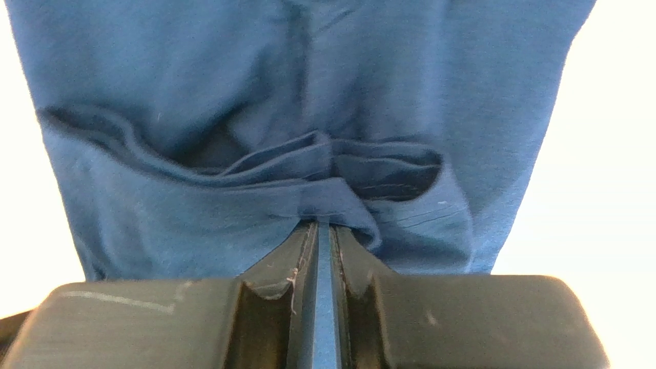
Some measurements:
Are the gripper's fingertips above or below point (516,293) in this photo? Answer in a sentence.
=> In the photo, the gripper's fingertips are above point (516,293).
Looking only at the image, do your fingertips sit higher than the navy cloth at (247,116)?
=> No.
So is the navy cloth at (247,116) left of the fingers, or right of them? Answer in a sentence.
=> The navy cloth at (247,116) is positioned to the gripper's left.
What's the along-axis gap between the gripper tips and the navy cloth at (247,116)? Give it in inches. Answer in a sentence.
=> The remaining forward travel before the fingers are even with the navy cloth at (247,116) is 0.9 inches.
